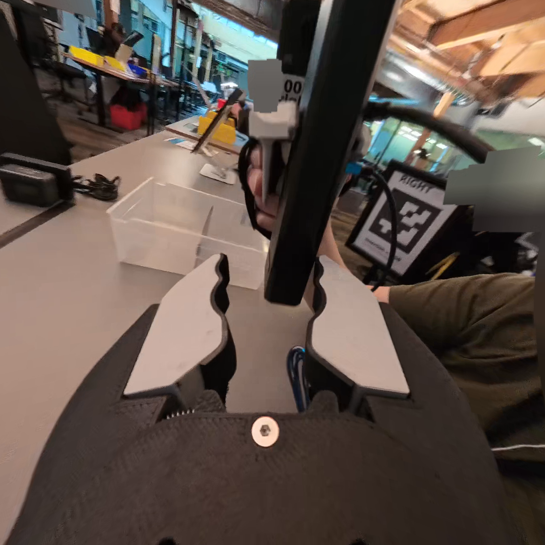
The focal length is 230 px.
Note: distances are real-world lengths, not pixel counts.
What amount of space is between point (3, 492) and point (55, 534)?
262 millimetres

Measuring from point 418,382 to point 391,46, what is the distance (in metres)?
6.978

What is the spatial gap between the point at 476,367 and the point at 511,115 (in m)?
7.286

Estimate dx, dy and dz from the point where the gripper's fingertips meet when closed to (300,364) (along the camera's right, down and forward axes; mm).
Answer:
(40, 140, 180)

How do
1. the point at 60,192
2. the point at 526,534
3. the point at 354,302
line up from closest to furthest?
1. the point at 354,302
2. the point at 526,534
3. the point at 60,192

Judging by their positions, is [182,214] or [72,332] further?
[182,214]

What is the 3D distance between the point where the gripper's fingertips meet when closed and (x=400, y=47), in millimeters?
6852

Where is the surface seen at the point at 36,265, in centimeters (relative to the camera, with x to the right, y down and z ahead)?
(-36.8, -1.1, 35.6)

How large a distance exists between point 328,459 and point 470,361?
39.3 cm

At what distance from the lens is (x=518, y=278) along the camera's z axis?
0.322 meters

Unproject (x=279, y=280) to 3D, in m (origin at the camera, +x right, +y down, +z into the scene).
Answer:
(0.004, 0.005, 0.134)

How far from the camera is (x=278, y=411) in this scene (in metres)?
0.303

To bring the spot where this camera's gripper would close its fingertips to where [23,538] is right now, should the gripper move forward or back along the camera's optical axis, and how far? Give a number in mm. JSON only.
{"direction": "back", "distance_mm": 104}

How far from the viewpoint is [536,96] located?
4.345m

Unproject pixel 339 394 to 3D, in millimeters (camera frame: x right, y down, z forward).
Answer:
(19, 35, 66)

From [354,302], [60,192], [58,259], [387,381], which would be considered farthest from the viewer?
[60,192]

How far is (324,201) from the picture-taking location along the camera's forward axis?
0.363 feet

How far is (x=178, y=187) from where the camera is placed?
0.535 m

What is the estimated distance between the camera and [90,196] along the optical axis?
564 mm

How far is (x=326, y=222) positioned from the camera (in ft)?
0.384

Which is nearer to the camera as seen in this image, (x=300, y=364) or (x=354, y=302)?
(x=354, y=302)

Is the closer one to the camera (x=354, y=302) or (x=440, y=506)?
(x=440, y=506)

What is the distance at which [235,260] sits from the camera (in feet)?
1.415

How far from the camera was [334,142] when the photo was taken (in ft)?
0.322

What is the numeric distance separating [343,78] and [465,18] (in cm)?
651.0

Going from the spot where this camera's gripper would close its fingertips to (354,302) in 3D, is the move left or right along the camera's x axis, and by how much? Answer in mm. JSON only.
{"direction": "right", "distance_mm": 33}

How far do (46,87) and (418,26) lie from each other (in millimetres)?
6583
